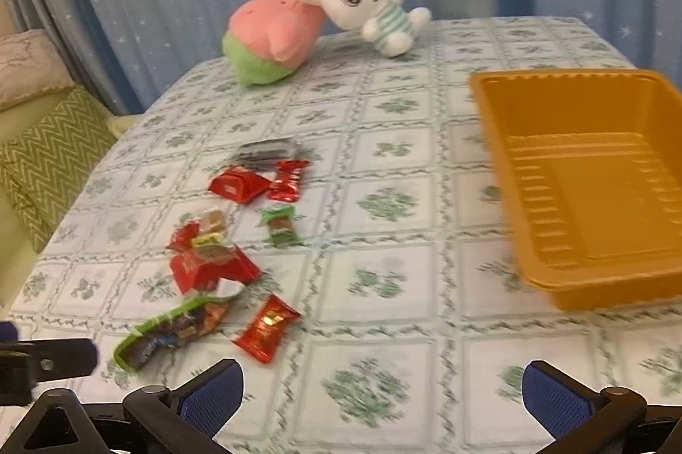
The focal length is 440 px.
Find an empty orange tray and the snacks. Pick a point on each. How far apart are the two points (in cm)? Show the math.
Empty orange tray: pixel (628, 183), depth ≈ 34.4 cm
Snacks: pixel (267, 336), depth ≈ 28.3 cm
Gap across the image ≈ 32.1 cm
Depth gap = 34.4 - 28.3 = 6.1 cm
Straight-line distance = √(gap across the image² + depth gap²) = √(32.1² + 6.1²) = 32.7 cm
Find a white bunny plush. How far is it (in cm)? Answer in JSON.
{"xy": [372, 3], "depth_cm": 55.7}
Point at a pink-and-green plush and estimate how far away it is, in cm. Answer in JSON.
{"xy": [273, 32], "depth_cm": 53.2}
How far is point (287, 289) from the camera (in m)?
0.327
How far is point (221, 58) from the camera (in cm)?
80.6
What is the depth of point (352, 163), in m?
0.428
